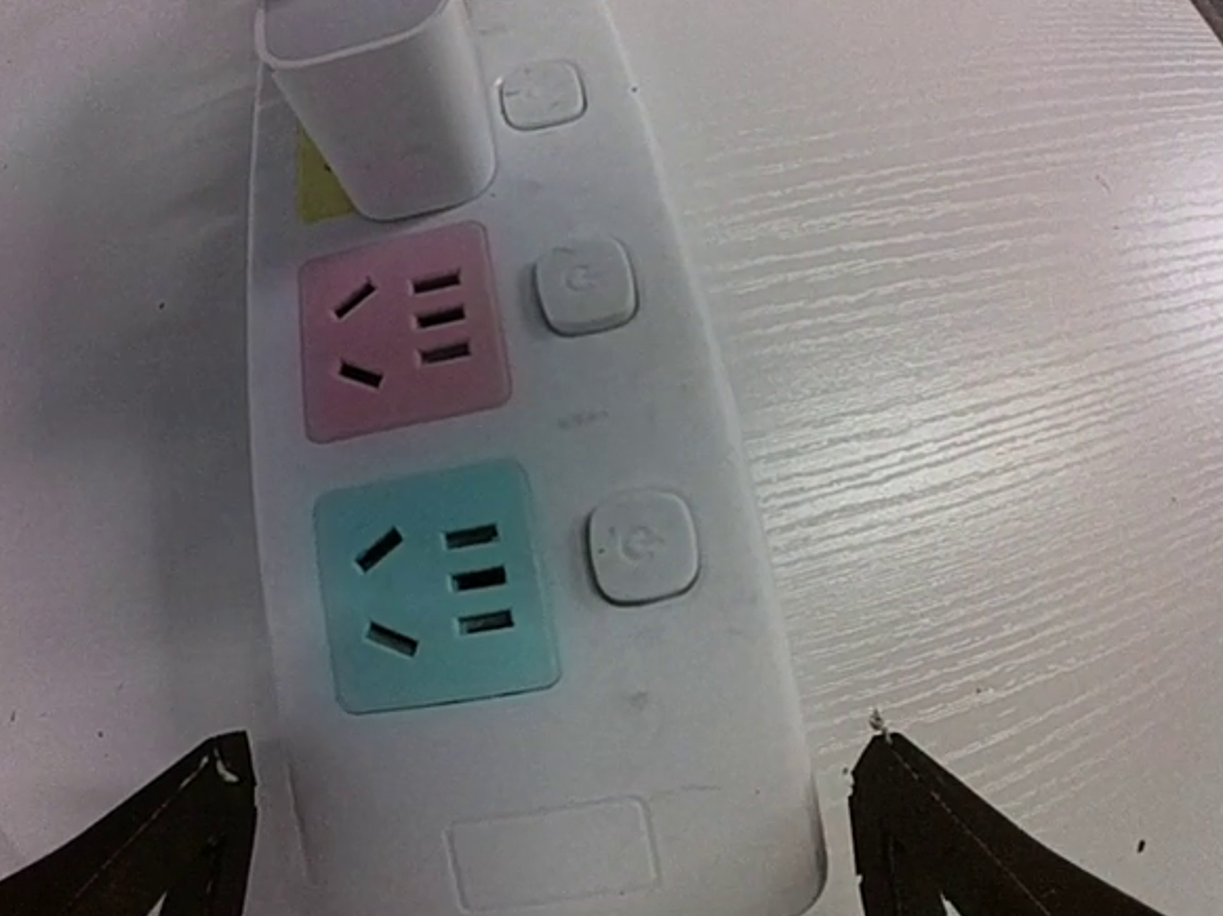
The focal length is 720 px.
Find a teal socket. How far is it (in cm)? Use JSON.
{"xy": [432, 586], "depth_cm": 10.1}
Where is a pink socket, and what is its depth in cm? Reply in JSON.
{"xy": [403, 327], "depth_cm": 11.3}
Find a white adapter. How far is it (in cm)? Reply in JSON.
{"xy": [375, 85], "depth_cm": 8.7}
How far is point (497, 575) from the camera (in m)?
0.103
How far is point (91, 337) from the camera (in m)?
0.156
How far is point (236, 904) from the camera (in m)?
0.082
